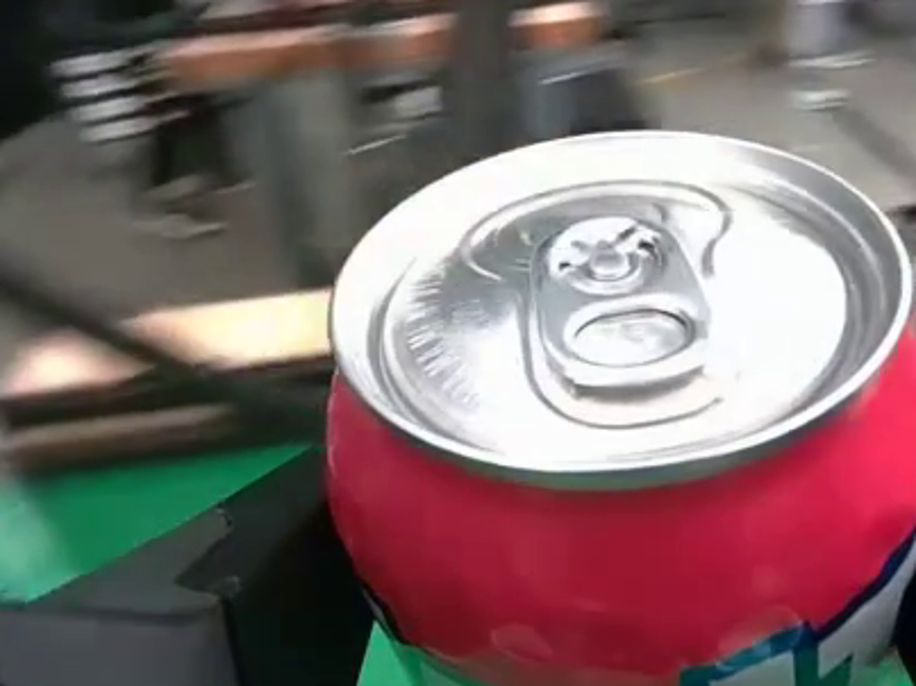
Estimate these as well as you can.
finger-to-red Fanta can at <633, 410> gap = 49 millimeters.
